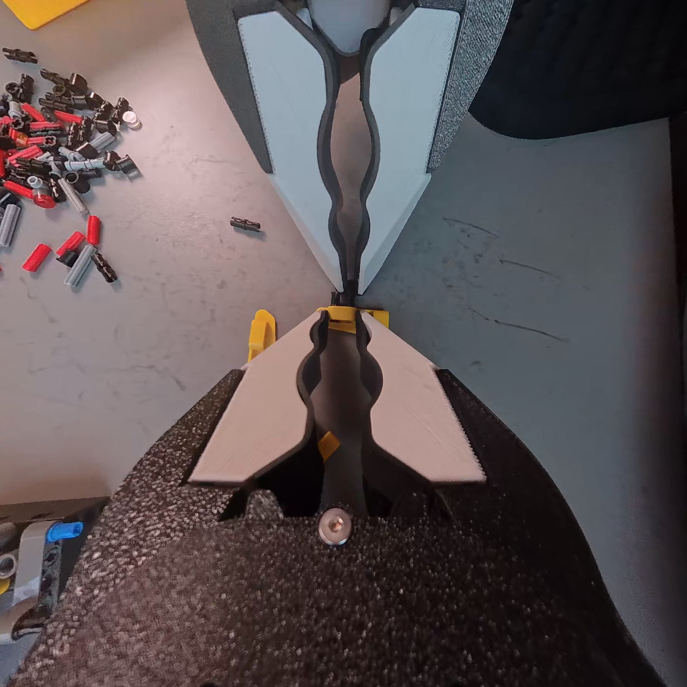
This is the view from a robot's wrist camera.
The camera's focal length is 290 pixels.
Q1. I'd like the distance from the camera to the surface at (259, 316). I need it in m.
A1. 0.154

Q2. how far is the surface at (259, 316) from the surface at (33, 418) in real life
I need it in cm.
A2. 11.7

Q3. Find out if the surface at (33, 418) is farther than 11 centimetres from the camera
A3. Yes

